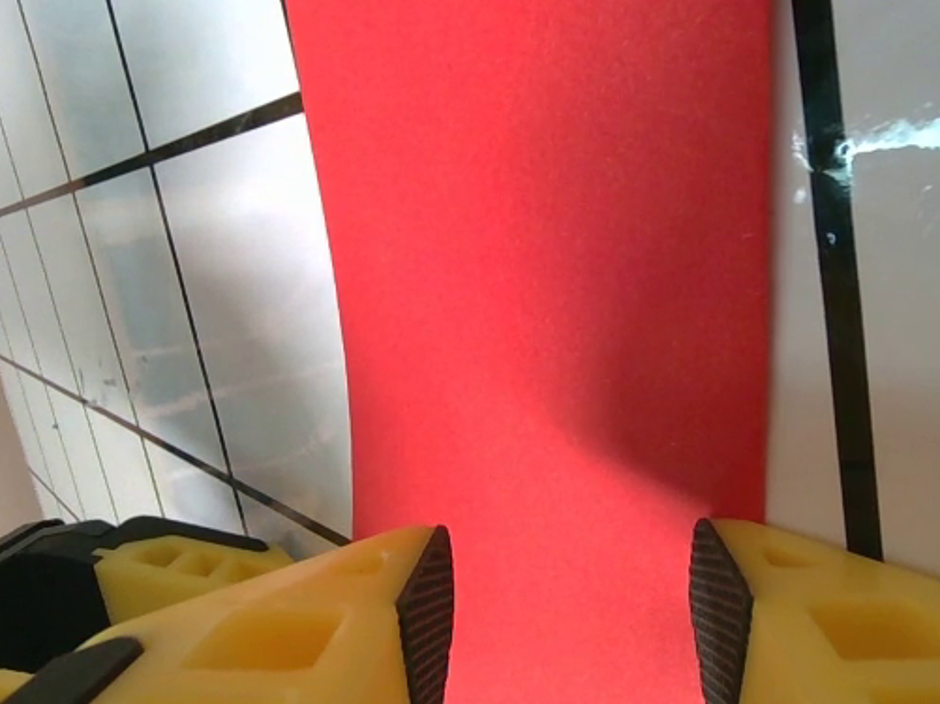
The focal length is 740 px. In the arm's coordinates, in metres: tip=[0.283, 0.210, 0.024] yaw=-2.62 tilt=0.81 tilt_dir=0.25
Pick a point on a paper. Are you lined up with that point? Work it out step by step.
Paper: at (539, 205)
Going straight down, the gripper lands at: (634, 522)
Gap right in the image ≈ -0.015 m
Gap up in the image ≈ 0.042 m
Image right, in the arm's axes = (cos(yaw), sin(yaw)) = (cos(-2.62), sin(-2.62)) = (-0.867, -0.498)
Image up, in the arm's axes = (-sin(yaw), cos(yaw)) = (0.498, -0.867)
Move = gap right * image right + gap up * image up = -0.015 * (-0.867, -0.498) + 0.042 * (0.498, -0.867) = (0.034, -0.029) m
Target = tip + move = (0.283, 0.210) + (0.034, -0.029) = (0.317, 0.181) m
Distance to move = sqrt(0.034^2 + (-0.029)^2) = 0.045 m
Lined up (within 0.02 m)? 0.045 >= 0.02, so no
